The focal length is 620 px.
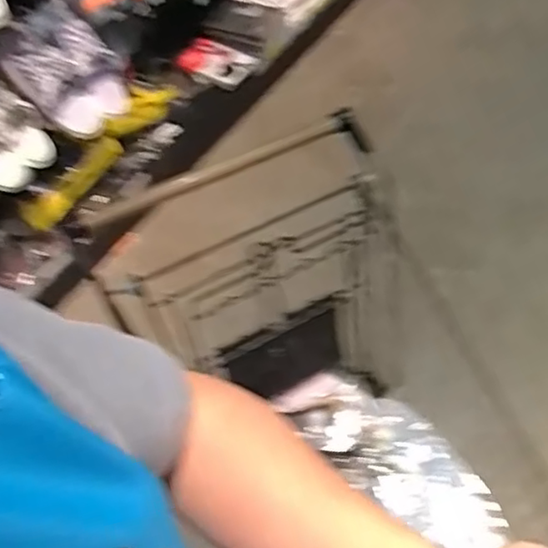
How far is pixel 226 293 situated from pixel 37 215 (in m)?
0.901

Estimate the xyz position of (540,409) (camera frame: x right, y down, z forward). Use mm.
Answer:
(757, 385, 1754)

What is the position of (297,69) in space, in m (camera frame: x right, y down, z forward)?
(0.078, -0.679, 2.086)

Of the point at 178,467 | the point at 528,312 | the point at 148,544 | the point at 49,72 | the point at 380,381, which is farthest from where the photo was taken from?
the point at 528,312

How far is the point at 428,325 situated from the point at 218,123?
2.822 ft

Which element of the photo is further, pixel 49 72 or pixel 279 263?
pixel 49 72

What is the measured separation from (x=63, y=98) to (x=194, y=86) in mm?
576

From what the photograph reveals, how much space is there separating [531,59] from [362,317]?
131.9 centimetres

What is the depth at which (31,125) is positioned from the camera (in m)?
1.329

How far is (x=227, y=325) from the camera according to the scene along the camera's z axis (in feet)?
3.004

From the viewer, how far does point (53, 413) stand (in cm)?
25.4

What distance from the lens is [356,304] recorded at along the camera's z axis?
112.8cm

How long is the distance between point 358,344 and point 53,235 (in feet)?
2.774

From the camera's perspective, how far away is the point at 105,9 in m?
1.447

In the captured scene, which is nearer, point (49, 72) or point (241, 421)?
point (241, 421)

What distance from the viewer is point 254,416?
1.354 ft

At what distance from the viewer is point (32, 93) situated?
1322mm

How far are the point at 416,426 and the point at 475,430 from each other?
3.108 ft

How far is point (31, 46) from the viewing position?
4.156ft

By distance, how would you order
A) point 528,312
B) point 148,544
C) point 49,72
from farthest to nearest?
point 528,312 → point 49,72 → point 148,544

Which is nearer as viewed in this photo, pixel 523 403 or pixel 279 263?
pixel 279 263

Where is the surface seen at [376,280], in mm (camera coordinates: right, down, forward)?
(182, 12, 1100)

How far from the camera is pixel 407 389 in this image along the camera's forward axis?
186.5cm
